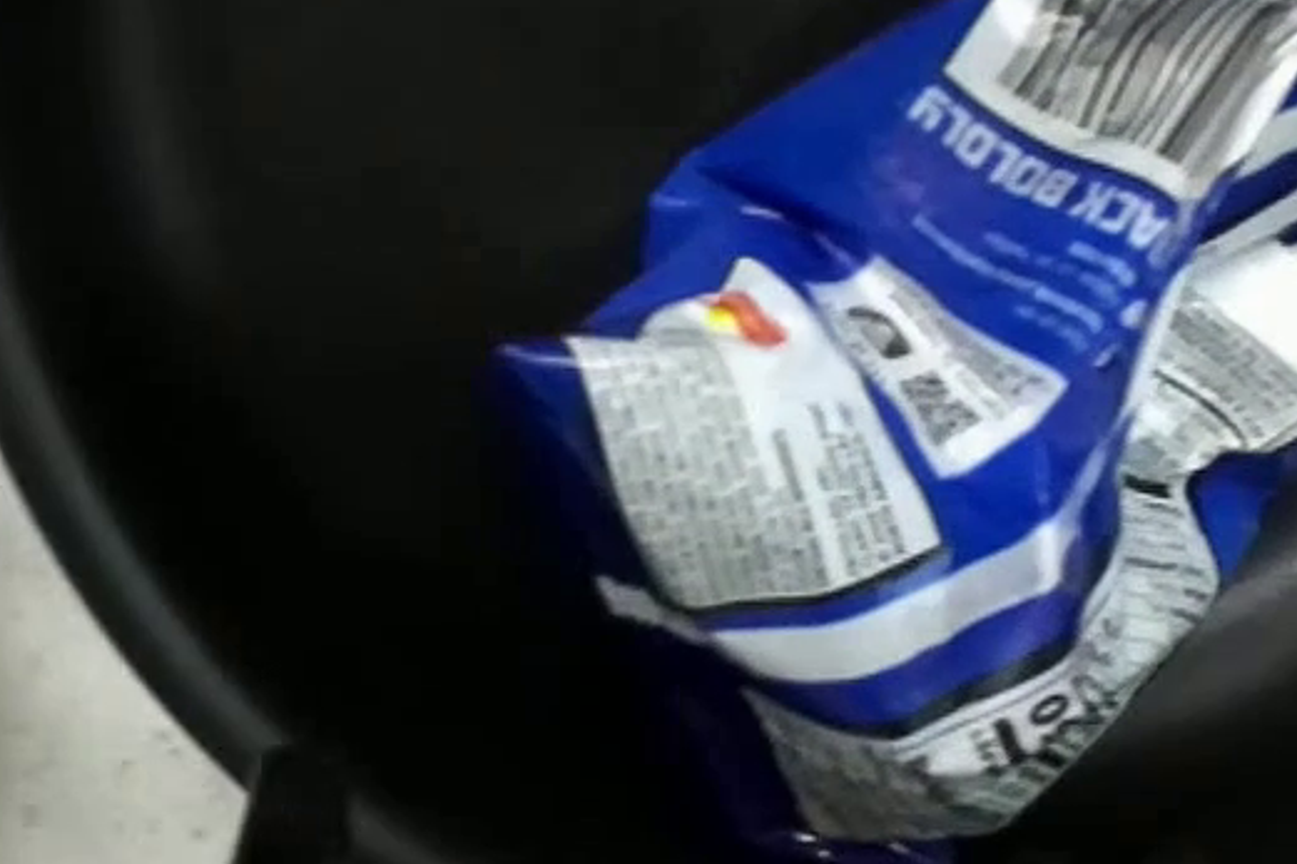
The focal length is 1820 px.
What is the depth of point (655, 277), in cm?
24.5
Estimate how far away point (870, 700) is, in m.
0.23
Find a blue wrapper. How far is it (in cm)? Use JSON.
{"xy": [994, 329], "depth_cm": 23.5}
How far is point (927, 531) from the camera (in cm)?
22.8
